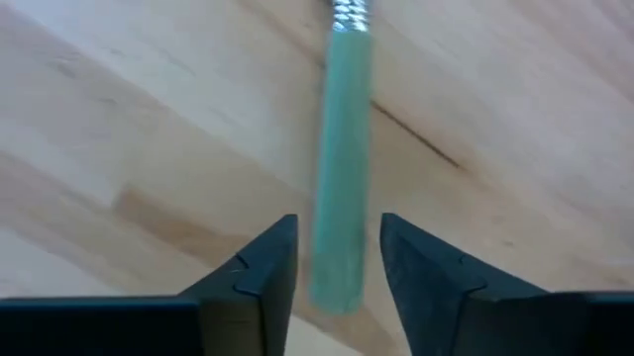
In the camera on the hand, the knife is how much up or down from the gripper center line? up 0.7 inches
Please report the distance between the lens and the knife. 4.5 inches
